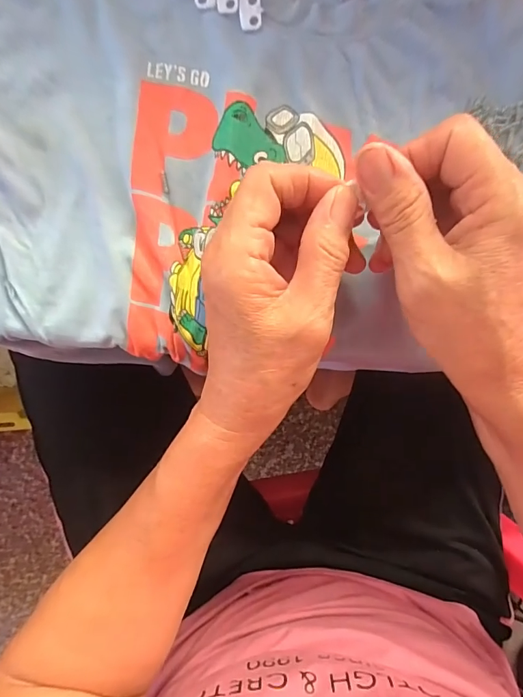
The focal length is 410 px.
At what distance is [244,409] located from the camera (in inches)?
7.86

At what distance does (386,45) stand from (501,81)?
72 millimetres

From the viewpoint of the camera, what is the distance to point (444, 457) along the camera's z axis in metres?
0.348

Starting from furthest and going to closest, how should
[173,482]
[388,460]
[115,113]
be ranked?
[388,460] > [115,113] > [173,482]

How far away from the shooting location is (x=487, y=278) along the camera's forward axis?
0.165m

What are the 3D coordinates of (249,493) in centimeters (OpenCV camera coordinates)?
(-1.2, 16.5, 45.4)

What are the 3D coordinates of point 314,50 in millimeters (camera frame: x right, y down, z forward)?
(31, -171, 245)

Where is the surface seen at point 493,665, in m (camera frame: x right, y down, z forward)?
(0.197, 0.270, 0.325)

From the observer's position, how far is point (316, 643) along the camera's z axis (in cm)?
25.7

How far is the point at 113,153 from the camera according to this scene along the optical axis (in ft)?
0.795

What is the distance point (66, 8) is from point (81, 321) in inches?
6.85

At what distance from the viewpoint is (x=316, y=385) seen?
71.5 centimetres

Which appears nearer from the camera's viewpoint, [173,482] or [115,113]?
[173,482]

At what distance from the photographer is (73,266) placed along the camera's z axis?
244 mm

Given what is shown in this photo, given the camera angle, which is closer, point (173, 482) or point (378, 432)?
point (173, 482)

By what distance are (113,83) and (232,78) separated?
0.068 meters

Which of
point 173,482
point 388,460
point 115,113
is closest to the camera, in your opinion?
point 173,482

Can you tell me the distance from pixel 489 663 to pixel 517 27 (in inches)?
18.11

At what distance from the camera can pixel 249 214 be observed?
18.1 centimetres

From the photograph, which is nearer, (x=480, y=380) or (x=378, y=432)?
(x=480, y=380)

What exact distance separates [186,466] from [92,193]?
0.531ft

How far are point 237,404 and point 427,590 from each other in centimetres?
28.4

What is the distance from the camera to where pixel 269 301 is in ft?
0.604
